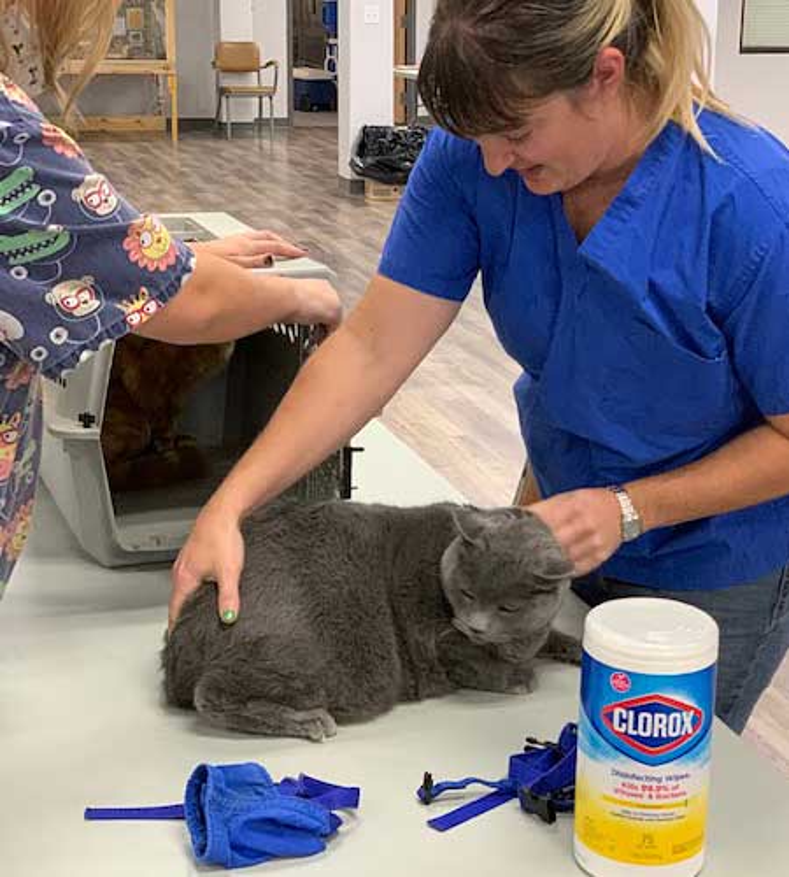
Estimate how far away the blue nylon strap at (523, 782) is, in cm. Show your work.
Edge pixels: (417, 796), (577, 740)
Actual size ≈ 12.5 cm
Apparent size = √((577 - 417)² + (796 - 740)²) = 170 px
Focal length ≈ 1290 px
Depth = focal length × actual size / apparent size = 1290 × 12.5 / 170 = 94.9 cm
